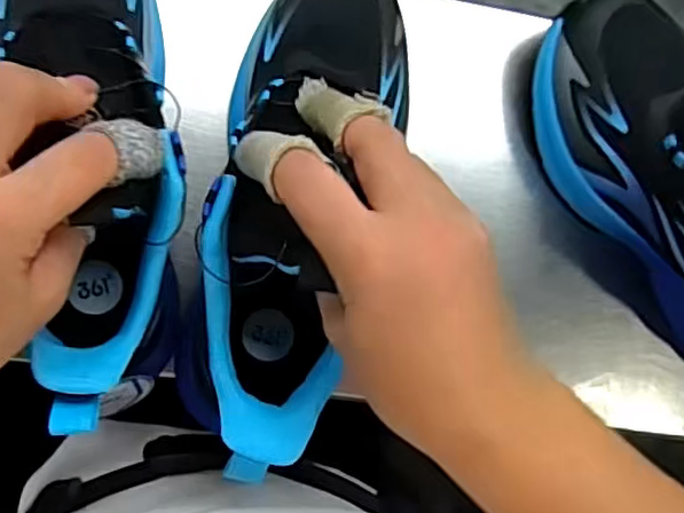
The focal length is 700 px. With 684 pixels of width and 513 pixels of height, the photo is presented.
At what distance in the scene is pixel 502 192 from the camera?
16.44 inches

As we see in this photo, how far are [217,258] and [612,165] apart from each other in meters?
0.231

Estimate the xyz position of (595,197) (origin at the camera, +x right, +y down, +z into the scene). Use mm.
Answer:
(140, -33, 411)

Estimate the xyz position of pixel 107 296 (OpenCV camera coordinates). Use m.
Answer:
(-0.116, 0.019, 0.331)

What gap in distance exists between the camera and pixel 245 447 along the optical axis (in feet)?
0.878

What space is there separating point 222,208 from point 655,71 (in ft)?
0.805

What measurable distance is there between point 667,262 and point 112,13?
31.5 centimetres

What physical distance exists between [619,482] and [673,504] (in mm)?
22

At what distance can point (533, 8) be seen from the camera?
0.453 metres

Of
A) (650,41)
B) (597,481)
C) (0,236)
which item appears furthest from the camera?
(650,41)

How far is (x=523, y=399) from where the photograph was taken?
0.242 m

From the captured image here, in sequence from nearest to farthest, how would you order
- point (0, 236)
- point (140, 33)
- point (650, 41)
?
point (0, 236) < point (140, 33) < point (650, 41)

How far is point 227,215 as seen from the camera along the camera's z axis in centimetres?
27.7

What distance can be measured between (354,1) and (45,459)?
0.946ft

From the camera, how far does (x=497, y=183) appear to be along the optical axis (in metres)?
0.416

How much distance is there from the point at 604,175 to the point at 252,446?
0.815 feet

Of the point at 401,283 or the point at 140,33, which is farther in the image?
the point at 140,33

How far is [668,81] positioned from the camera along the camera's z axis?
37.9 centimetres

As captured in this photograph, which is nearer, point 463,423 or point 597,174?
point 463,423

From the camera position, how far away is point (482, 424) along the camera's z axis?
0.781ft

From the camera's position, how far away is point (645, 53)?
382mm

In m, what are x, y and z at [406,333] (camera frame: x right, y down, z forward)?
(0.020, 0.026, 0.232)

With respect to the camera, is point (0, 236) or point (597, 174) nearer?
point (0, 236)
